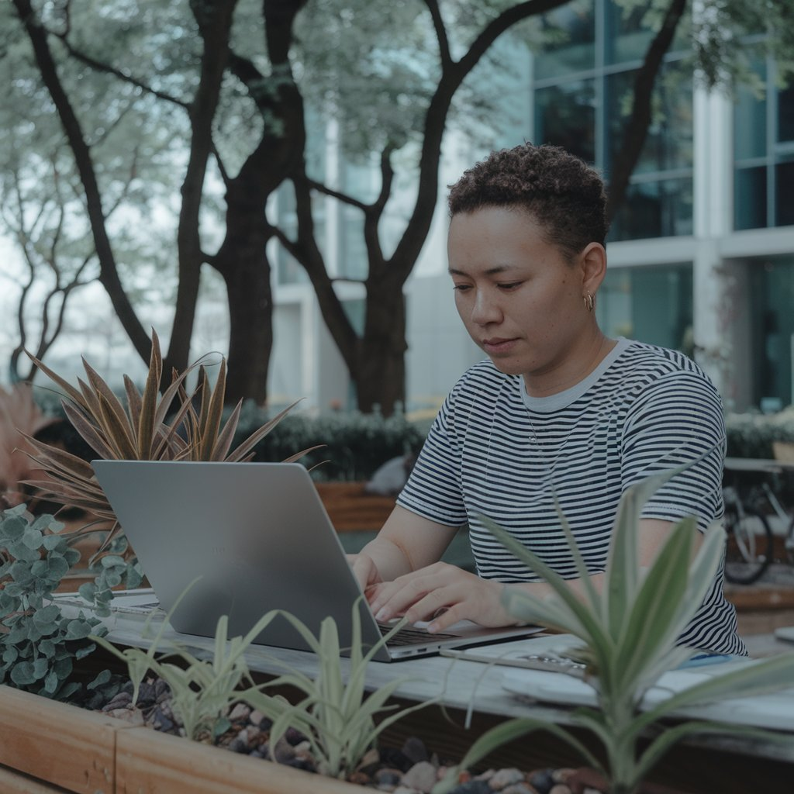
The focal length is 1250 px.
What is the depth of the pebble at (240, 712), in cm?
147.0
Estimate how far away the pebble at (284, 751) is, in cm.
127.2
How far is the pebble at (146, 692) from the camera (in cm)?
159.5
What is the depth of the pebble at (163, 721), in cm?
143.5
